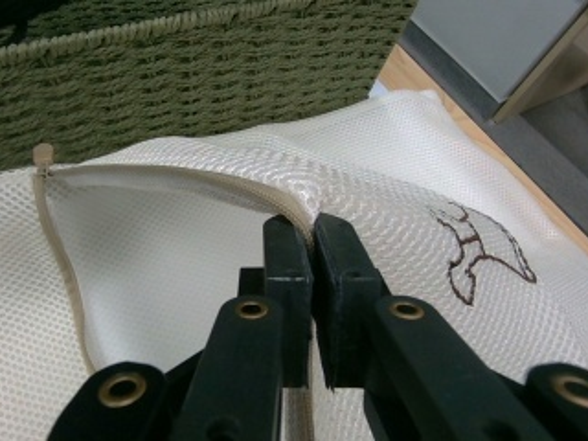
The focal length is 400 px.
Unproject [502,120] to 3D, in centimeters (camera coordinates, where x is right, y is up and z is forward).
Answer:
(70.6, 34.1, 139.8)

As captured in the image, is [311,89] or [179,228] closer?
[179,228]

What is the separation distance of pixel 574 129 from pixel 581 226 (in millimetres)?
433

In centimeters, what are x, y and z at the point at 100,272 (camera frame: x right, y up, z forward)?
(-11.4, -3.1, 22.8)

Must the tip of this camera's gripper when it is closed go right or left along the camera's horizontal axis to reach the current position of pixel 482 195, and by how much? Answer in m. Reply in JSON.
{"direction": "right", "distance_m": 0.151}

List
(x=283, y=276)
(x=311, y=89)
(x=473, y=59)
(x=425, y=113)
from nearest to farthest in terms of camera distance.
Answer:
(x=283, y=276) → (x=311, y=89) → (x=425, y=113) → (x=473, y=59)

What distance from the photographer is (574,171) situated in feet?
4.413

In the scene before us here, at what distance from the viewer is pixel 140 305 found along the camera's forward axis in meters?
0.230

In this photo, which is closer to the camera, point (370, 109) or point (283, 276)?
point (283, 276)

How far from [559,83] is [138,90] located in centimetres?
160.5

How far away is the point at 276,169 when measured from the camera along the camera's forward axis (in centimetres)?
13.4

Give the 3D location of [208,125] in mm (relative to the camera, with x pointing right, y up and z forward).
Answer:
(-63, 70, 290)

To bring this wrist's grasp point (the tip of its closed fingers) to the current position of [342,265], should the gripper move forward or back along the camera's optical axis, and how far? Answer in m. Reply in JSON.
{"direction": "back", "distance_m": 0.032}

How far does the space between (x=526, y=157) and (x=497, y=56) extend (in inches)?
13.26

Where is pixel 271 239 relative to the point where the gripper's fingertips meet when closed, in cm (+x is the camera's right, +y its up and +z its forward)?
(-0.7, 0.2, -1.7)

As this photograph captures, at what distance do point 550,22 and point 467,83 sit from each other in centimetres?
28.8

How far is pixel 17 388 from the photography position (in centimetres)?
18.7

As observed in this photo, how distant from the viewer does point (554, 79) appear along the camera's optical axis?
135.4 cm

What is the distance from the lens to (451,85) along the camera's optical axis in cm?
143.3

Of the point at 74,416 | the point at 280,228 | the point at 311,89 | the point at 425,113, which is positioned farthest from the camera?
the point at 425,113

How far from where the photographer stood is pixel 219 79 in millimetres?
261

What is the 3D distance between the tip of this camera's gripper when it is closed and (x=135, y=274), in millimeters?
160

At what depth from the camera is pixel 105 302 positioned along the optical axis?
0.224 m

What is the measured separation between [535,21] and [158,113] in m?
1.307

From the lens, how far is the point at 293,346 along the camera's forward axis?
3.13 inches

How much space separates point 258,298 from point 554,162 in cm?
154.9

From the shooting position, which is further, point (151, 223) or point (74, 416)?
point (151, 223)
